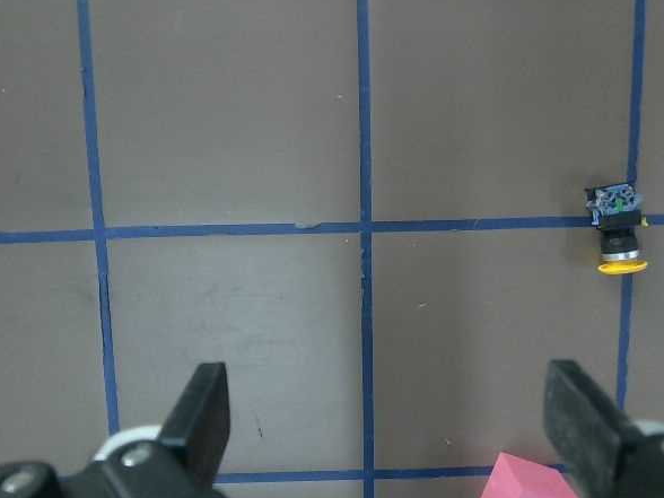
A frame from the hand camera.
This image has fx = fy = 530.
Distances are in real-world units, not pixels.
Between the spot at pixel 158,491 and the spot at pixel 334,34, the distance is 42.6 centimetres.
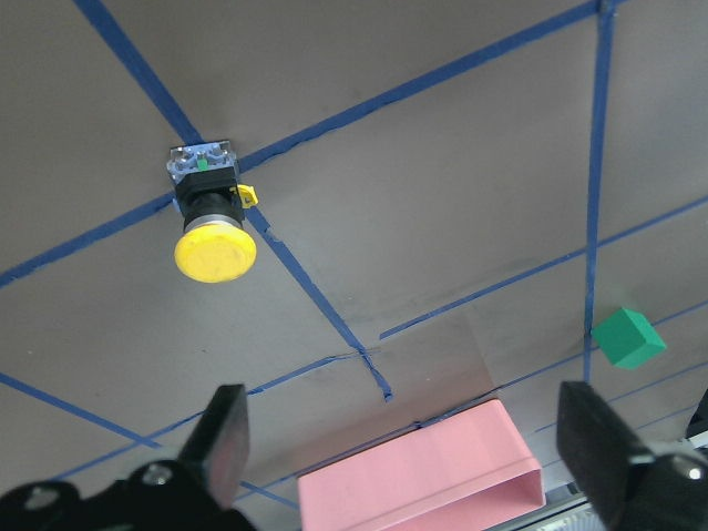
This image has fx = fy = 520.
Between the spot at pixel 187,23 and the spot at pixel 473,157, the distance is 19.5 centimetres.
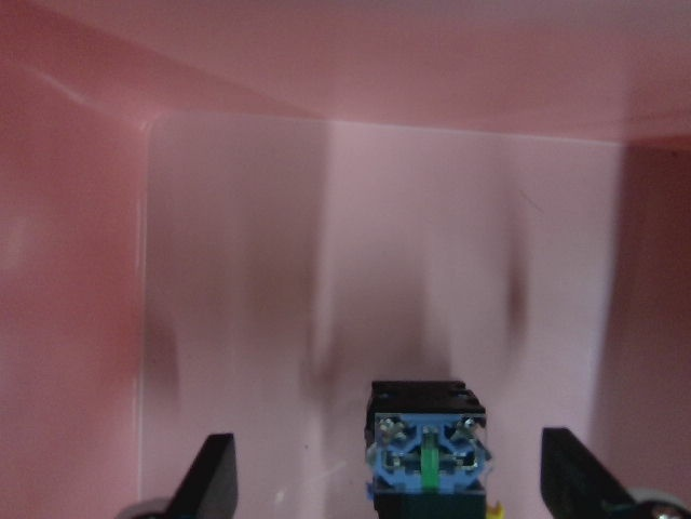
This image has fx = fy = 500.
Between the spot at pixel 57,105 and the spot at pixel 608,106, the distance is 13.4 centimetres.
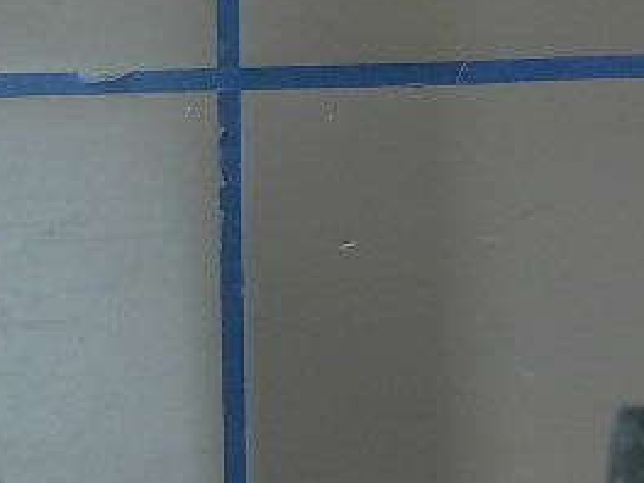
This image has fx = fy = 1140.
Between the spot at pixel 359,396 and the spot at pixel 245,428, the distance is 5.2 centimetres.
